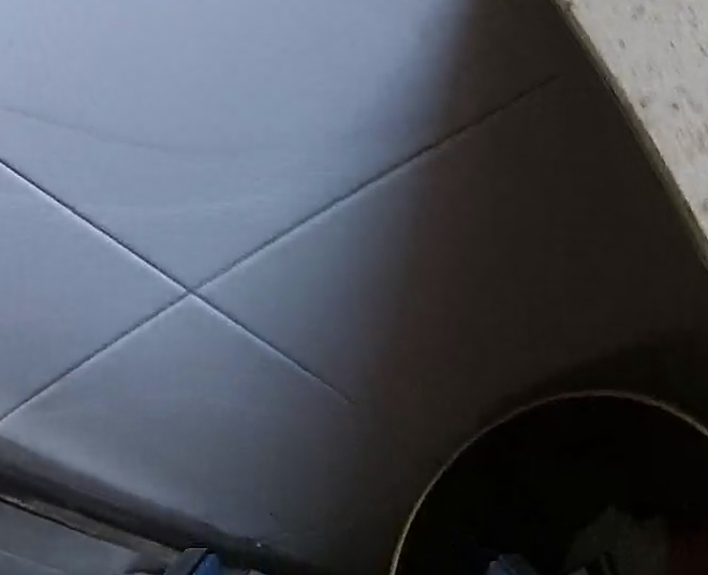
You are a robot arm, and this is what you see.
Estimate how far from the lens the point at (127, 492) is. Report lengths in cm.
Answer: The point at (127, 492) sits about 49.9 cm away.
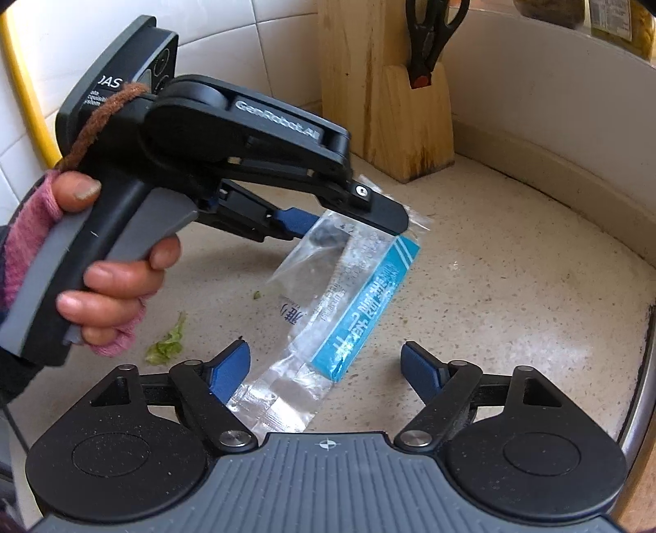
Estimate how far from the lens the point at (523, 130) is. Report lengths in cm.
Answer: The point at (523, 130) sits about 23.3 cm away.
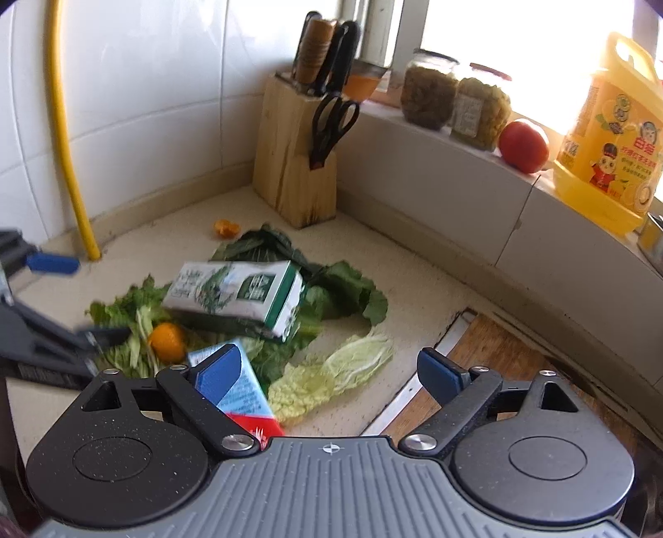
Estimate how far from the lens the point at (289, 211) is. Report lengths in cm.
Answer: The point at (289, 211) sits about 46.2 cm away.
